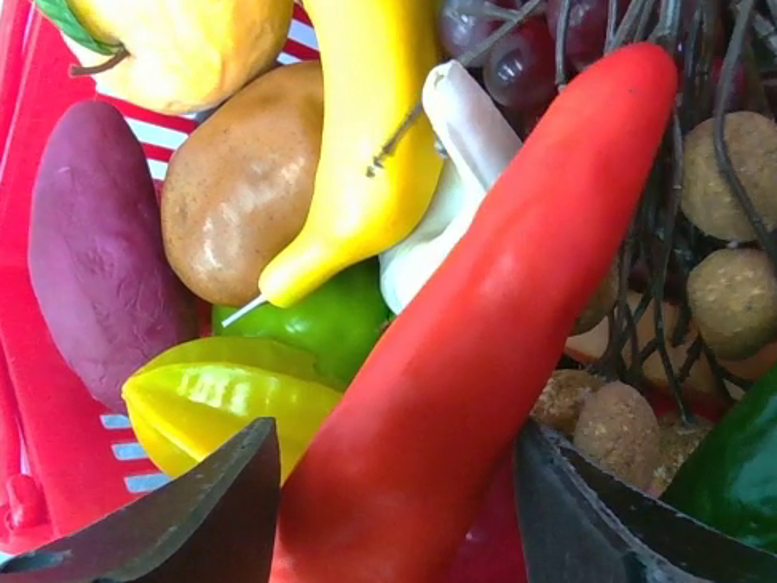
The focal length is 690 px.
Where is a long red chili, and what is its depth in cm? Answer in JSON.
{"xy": [450, 384], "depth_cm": 12.3}
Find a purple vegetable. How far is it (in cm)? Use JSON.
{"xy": [96, 248], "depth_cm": 22.3}
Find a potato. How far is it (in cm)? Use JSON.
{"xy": [235, 184], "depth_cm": 21.0}
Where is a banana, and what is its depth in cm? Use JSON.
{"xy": [370, 112], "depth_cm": 17.8}
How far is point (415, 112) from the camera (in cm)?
17.7
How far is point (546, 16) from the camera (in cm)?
15.8
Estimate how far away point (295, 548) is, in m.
0.128
